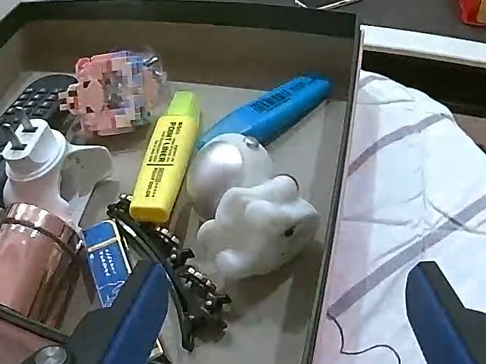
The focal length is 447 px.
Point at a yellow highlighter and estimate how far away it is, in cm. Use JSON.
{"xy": [164, 157], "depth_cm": 23.6}
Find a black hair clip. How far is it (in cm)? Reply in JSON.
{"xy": [185, 282], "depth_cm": 19.7}
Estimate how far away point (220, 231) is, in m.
0.19
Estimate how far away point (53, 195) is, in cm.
20.3
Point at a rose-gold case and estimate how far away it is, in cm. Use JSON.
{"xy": [27, 261], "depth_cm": 17.2}
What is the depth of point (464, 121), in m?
0.98
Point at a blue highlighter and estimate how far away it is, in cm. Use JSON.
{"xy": [271, 106], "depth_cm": 27.2}
